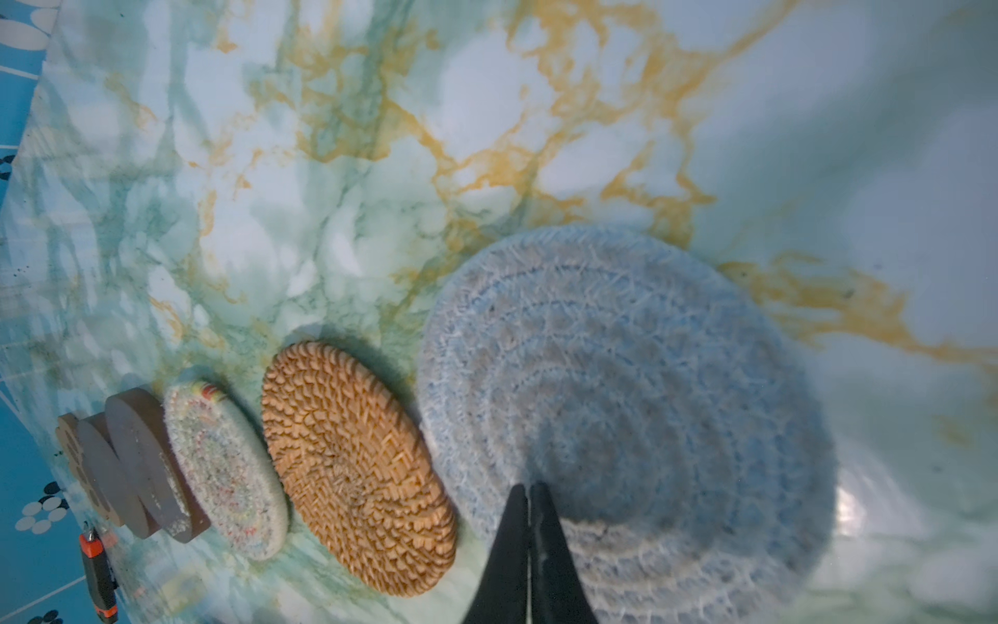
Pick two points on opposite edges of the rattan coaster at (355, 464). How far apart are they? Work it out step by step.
Physical span ≈ 10.3 cm
Edges: (283, 350), (430, 589)
Span in the image = √((430 − 283)² + (589 − 350)²) = 281 px
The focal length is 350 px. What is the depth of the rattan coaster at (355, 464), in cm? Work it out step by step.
Depth = focal length × physical span ÷ span in the image = 350 × 10.3 ÷ 281 = 12.8 cm
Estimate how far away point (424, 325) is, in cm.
10.3
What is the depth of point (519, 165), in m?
0.082
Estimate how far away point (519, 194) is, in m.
0.084
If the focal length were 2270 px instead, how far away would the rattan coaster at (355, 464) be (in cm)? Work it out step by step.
Depth = focal length × physical span ÷ span in the image = 2270 × 10.3 ÷ 281 = 83.2 cm
